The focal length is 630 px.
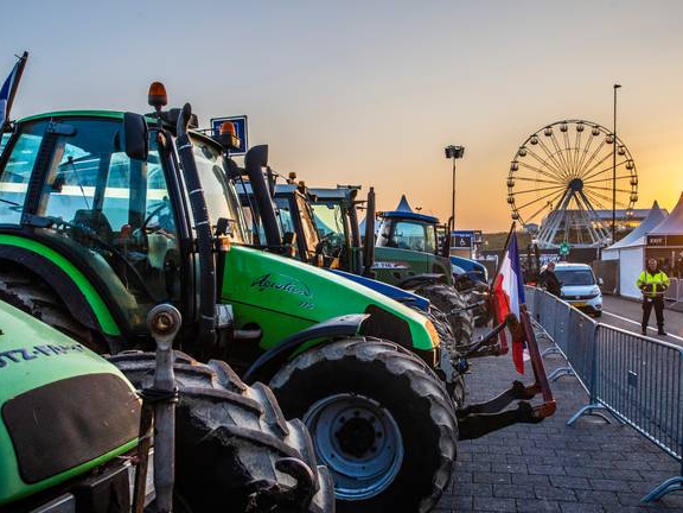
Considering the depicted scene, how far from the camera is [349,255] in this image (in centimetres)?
1168

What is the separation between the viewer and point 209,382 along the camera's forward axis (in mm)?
2355

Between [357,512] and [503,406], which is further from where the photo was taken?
[503,406]

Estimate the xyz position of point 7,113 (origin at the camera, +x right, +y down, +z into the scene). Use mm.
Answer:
(-2256, -966, 4345)

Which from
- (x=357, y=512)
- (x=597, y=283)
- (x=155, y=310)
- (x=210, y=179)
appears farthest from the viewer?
(x=597, y=283)

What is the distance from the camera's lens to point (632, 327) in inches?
676

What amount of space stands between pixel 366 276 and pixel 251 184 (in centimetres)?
553

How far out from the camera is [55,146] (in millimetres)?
4334

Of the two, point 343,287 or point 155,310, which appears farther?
point 343,287

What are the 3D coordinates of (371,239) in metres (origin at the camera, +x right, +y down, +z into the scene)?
(0.48, -0.27, 10.08)

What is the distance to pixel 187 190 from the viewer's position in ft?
13.9

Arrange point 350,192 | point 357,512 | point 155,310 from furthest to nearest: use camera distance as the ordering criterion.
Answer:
point 350,192, point 357,512, point 155,310

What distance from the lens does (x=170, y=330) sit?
166cm

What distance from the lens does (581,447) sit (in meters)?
6.10

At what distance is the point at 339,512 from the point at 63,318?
6.95 feet

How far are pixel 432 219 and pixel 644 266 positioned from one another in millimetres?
18408

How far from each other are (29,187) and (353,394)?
2.60 meters

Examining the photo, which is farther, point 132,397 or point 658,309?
point 658,309

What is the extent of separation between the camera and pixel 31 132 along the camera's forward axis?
14.7 ft

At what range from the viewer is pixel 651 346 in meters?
6.03

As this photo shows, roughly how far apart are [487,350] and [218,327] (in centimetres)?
378

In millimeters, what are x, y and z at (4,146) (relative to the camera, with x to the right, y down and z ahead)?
(-2435, -792, 4642)

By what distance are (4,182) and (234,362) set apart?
205 cm
